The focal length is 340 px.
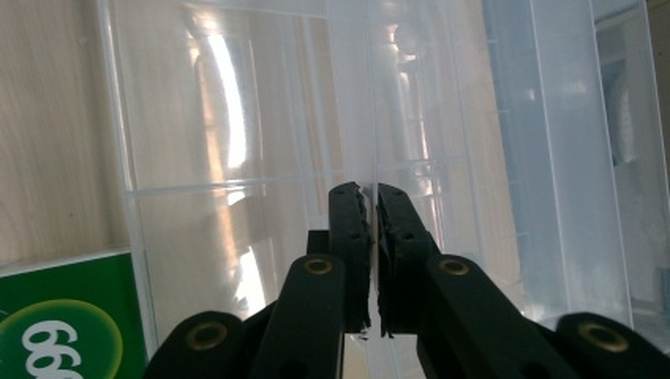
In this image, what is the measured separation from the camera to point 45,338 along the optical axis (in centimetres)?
15.7

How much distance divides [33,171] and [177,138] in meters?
0.09

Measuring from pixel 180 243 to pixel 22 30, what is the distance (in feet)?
0.56

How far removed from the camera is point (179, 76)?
0.26m

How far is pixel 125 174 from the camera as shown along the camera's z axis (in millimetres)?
240

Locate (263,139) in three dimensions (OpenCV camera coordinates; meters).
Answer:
(-0.058, -0.040, 0.279)

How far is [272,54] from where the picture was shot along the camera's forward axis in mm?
284

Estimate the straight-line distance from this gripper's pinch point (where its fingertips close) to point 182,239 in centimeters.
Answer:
17.7

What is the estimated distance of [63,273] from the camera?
0.16m

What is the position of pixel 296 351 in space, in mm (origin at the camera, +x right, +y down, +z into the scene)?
(-6, 24, 51)

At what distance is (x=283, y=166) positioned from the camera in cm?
28.4

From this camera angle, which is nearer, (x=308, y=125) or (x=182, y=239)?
(x=182, y=239)

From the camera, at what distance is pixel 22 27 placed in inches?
8.68

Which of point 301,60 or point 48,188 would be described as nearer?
point 48,188

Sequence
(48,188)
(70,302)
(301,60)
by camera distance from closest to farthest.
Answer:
(70,302), (48,188), (301,60)

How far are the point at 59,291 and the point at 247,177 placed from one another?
0.14m

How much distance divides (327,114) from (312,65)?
44 mm

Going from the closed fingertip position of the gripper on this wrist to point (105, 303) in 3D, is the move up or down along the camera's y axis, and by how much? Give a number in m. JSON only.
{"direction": "down", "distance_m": 0.051}

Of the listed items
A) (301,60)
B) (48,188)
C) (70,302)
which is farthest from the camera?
(301,60)

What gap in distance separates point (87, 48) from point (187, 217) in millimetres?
134

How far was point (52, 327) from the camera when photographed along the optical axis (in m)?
0.16

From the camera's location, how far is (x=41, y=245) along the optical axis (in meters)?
0.22

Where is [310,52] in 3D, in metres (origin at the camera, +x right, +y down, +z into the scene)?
(-0.021, -0.118, 0.297)

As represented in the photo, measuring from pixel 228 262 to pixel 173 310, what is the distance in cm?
4.8

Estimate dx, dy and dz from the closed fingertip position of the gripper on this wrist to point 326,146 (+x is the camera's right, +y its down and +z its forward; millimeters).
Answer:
(-16, -44, 185)

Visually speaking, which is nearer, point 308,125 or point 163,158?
point 163,158
